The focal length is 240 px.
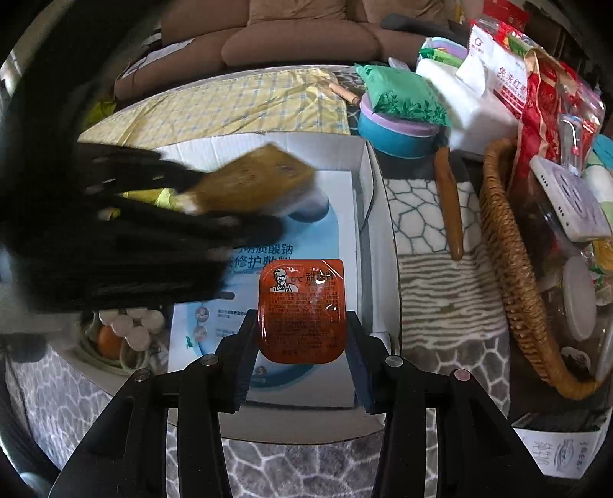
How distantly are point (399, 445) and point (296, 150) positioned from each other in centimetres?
19.3

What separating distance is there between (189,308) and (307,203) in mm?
118

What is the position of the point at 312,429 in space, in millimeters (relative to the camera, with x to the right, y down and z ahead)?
(5, 89, 96)

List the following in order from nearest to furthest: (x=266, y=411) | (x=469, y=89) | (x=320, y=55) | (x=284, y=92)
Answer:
(x=266, y=411), (x=469, y=89), (x=284, y=92), (x=320, y=55)

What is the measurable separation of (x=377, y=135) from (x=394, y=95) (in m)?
0.057

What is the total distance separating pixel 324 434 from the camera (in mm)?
89

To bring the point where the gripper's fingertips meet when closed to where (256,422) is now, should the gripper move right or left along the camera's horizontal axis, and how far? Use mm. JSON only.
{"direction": "left", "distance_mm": 25}

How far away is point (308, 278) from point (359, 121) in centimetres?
25.1

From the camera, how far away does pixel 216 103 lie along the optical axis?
0.333 m

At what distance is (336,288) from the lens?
0.378 feet

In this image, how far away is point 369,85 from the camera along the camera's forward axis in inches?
8.72

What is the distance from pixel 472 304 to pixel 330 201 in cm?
15.9

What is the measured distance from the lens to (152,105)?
0.366 metres

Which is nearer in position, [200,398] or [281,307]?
[200,398]

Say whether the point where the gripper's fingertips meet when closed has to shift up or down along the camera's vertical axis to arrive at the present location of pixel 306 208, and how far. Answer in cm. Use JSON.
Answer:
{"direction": "up", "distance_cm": 7.1}

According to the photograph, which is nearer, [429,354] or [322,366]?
[322,366]

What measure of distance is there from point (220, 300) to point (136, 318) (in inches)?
3.03

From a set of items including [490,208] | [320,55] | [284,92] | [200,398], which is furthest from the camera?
[320,55]

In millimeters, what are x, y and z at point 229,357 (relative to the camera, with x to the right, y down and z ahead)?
(-26, 38, 78)

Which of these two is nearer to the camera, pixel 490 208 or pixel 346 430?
pixel 346 430

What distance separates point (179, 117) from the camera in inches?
12.88

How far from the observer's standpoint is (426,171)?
24.0 cm

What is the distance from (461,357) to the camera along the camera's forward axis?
153mm

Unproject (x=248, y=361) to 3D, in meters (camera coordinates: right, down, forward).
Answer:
(-0.021, 0.043, 0.086)

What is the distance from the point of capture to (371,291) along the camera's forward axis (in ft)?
0.485

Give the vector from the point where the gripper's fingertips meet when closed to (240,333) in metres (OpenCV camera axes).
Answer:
(-0.027, -0.003, -0.036)

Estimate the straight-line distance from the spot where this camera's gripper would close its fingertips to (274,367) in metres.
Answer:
0.039
